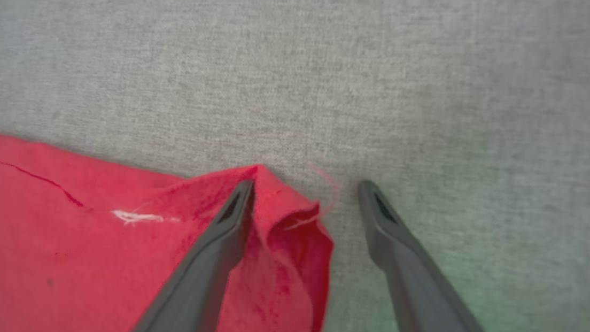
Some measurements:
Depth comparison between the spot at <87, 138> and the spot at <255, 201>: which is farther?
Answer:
spot at <87, 138>
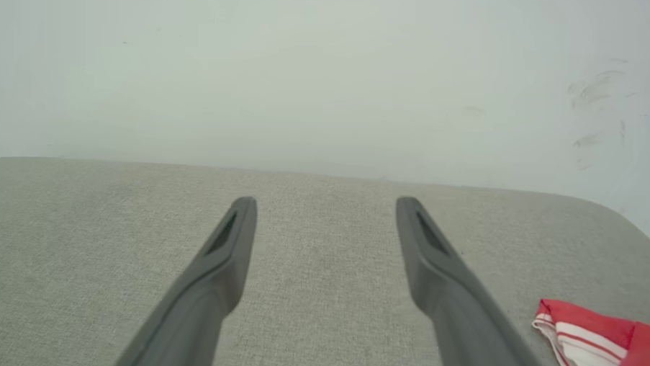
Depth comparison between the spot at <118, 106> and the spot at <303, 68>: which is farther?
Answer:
spot at <118, 106>
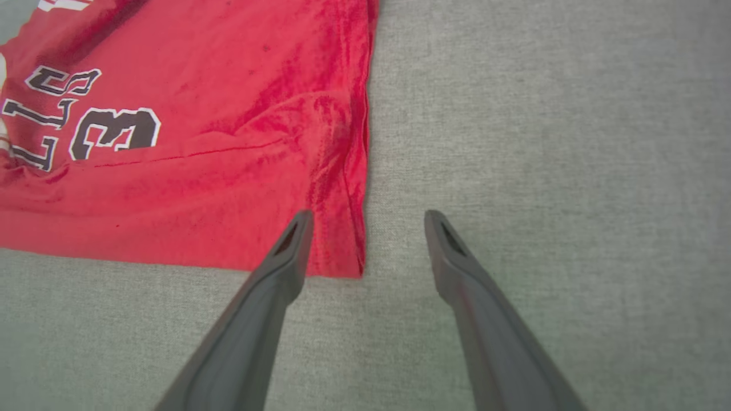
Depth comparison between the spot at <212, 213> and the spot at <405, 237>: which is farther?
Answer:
spot at <212, 213>
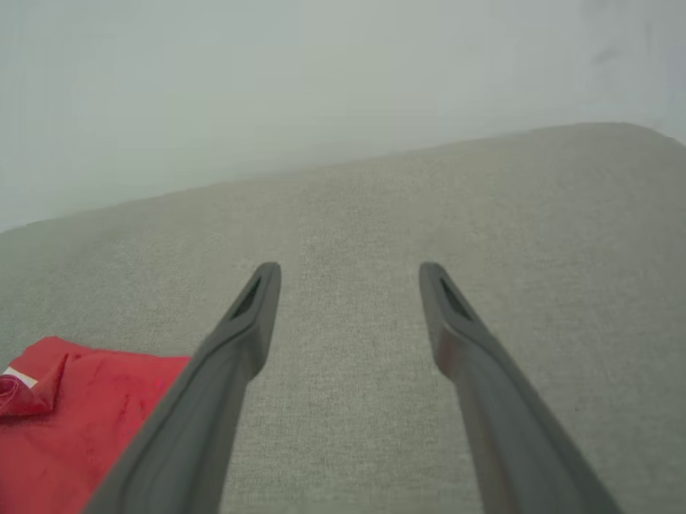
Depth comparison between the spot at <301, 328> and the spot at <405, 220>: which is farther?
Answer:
spot at <405, 220>
